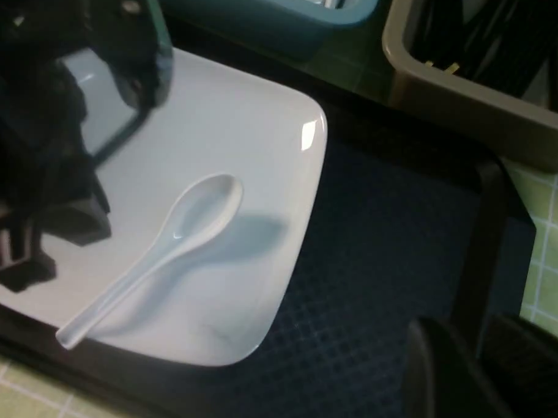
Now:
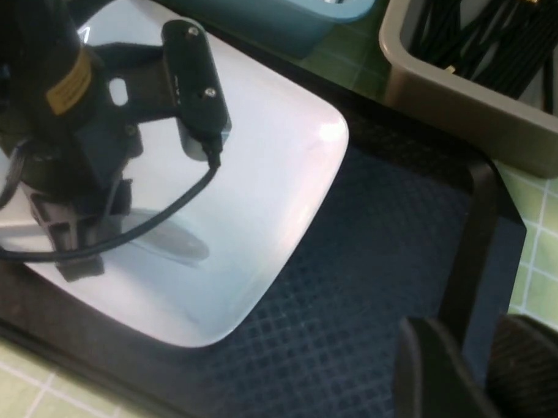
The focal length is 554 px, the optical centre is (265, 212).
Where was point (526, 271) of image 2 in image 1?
[537, 270]
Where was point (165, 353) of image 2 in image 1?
[180, 370]
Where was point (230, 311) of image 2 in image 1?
[243, 325]
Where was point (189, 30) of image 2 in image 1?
moved
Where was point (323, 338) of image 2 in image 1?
[336, 348]
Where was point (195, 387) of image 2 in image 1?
[211, 403]
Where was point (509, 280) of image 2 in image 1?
[521, 281]
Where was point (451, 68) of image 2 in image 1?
[455, 66]
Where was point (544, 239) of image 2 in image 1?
[554, 235]
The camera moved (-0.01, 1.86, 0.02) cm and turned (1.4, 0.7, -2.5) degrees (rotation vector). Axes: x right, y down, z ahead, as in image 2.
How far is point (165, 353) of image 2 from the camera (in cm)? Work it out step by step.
In image 1: (180, 370)
Lens distortion: small
Corrected for the turn = (180, 370) rotated by (-1.4, -0.7, 2.5) degrees = (165, 381)
Shift in y = 381 − 353 = 28 px
Pixels from centre = 381 − 212 = 169 px
Depth = (focal length × move down − pixels from centre × move ahead) ÷ shift = (554 × 1.86 − 169 × 0.02) ÷ 28 = (1030.44 − 3.38) ÷ 28 = 1027.06 ÷ 28 = 36.7 cm
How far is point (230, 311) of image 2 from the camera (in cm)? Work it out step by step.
In image 1: (243, 325)
Lens distortion: small
Corrected for the turn = (243, 325) rotated by (-1.4, -0.7, 2.5) degrees = (231, 338)
Shift in y = 338 − 311 = 27 px
Pixels from centre = 338 − 212 = 126 px
Depth = (focal length × move down − pixels from centre × move ahead) ÷ shift = (554 × 1.86 − 126 × 0.02) ÷ 27 = (1030.44 − 2.52) ÷ 27 = 1027.92 ÷ 27 = 38.1 cm
